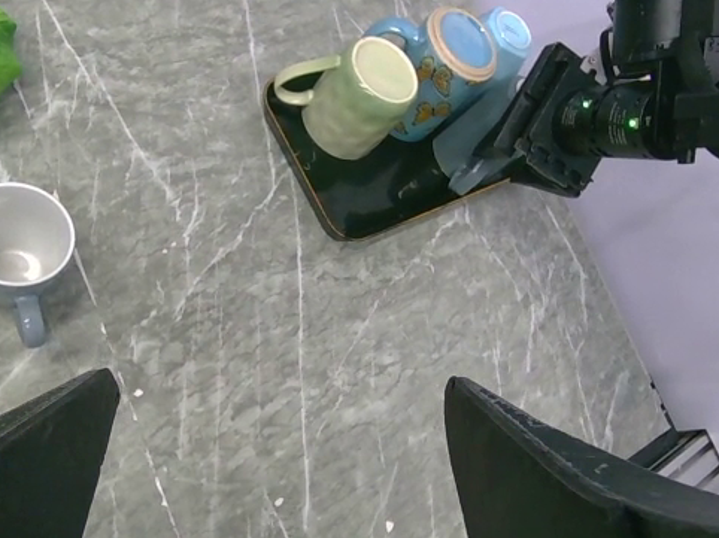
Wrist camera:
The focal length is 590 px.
> To reach the dark tray at (364, 197) in this image, which way should the base-up pale ceramic mug at (364, 93) go vertically?
down
> From the base-up pale ceramic mug at (364, 93) to the pale blue mug at (449, 48): what is the 3D move in camera-relative left/right, up/down and forward/back?
right by 3.3 inches; up by 2.1 inches; forward by 1.0 inches
> Is the base-up pale ceramic mug at (364, 93) narrow enough to fit between fingers that open to 6 inches? True or false?
true
